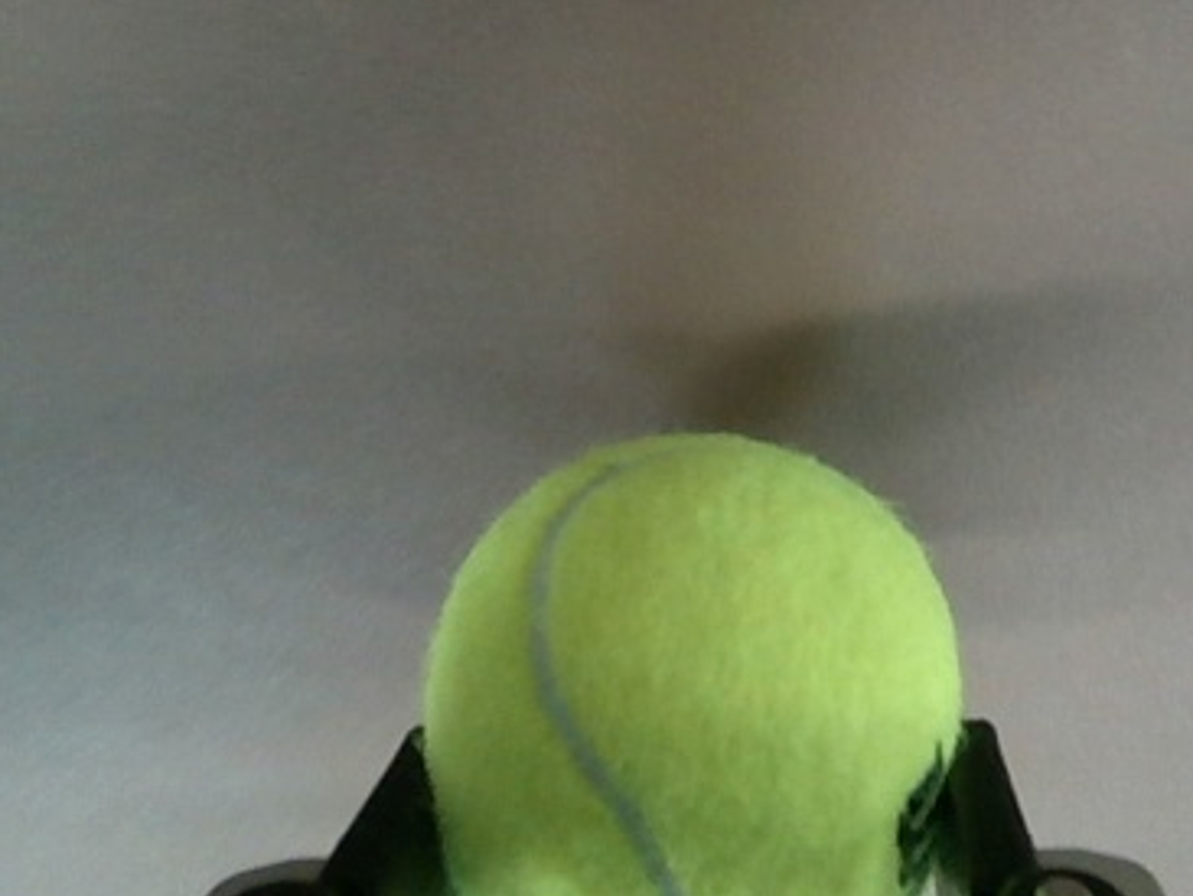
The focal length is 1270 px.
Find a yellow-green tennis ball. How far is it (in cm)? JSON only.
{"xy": [692, 718], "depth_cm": 11.0}
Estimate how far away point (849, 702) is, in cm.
11.4
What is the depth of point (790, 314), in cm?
16.3
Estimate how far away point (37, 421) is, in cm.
17.6
